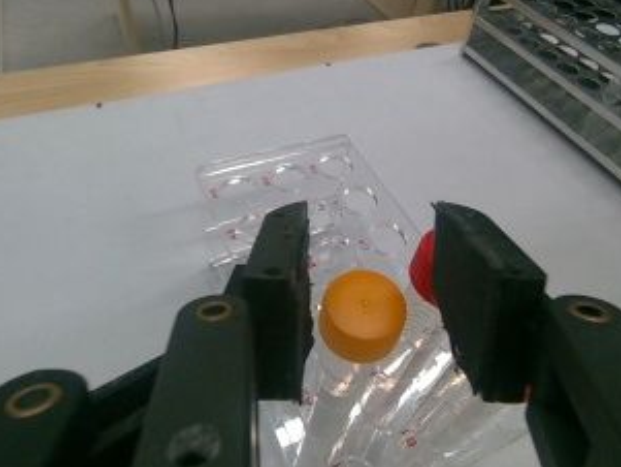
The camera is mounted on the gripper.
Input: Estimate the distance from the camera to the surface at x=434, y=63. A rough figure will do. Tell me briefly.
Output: Roughly 43 cm from the viewpoint.
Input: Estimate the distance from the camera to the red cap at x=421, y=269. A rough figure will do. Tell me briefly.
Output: Roughly 10 cm from the viewpoint.
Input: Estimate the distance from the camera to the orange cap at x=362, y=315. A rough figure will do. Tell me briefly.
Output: Roughly 11 cm from the viewpoint.
